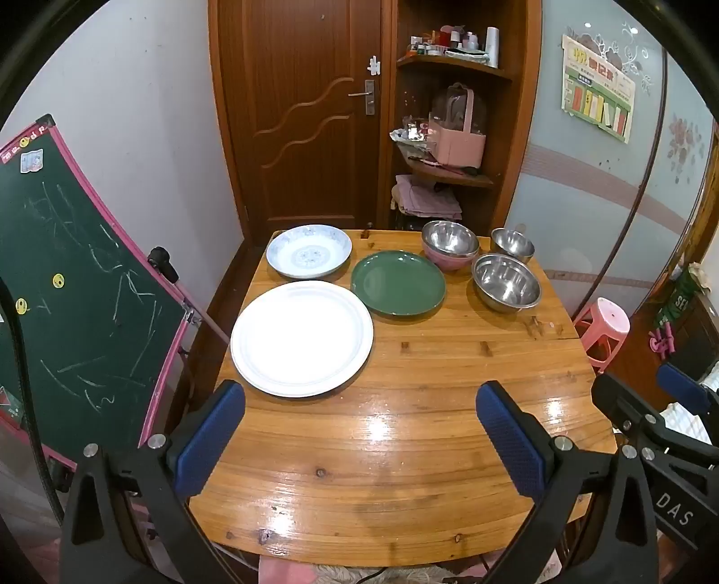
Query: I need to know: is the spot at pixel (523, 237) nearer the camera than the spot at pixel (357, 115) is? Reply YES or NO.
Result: YES
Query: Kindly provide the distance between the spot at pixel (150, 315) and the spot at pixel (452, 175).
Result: ~0.999 m
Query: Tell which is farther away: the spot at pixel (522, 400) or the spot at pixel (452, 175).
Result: The spot at pixel (452, 175)
